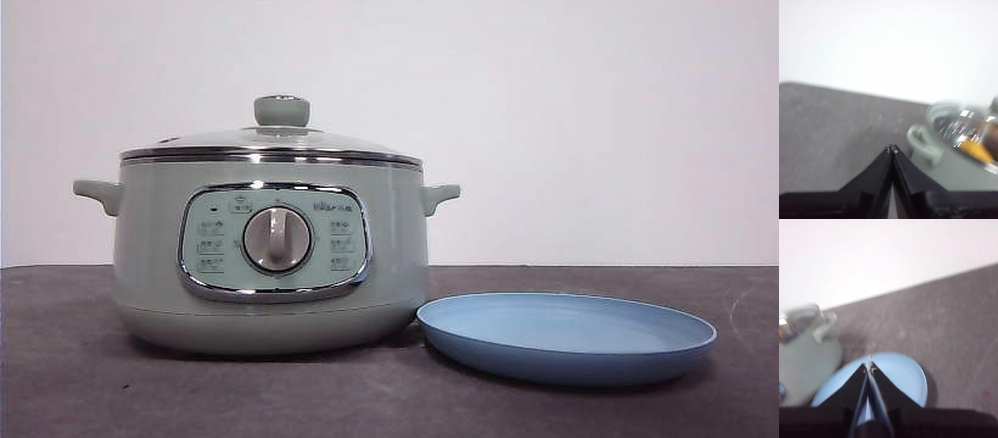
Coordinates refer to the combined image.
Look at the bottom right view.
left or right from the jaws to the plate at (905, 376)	Right.
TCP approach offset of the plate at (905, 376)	189 millimetres.
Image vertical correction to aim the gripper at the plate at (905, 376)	Down.
